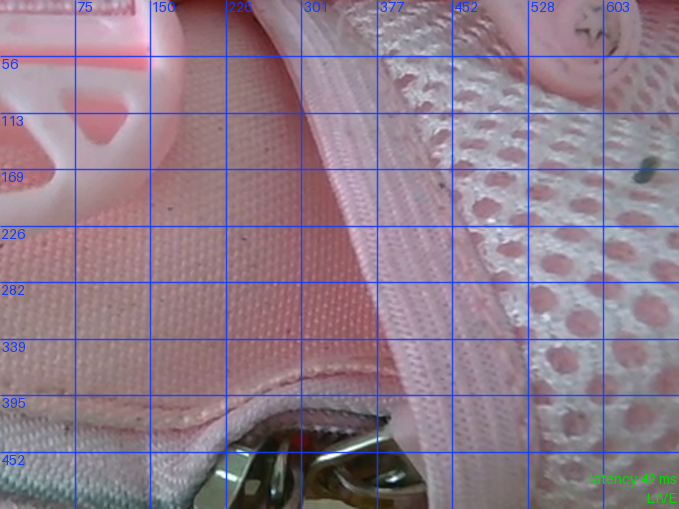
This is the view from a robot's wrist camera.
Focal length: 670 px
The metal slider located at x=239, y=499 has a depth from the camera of 6.4 cm.
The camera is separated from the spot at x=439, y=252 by 7.0 cm.
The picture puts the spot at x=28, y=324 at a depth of 6.3 cm.
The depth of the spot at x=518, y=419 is 6.5 cm.
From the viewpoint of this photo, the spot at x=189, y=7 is 8.4 cm away.
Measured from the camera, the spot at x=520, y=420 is 6.5 cm away.
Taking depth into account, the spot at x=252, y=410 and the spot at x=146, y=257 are 1.9 cm apart.
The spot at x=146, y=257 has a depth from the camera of 6.9 cm.
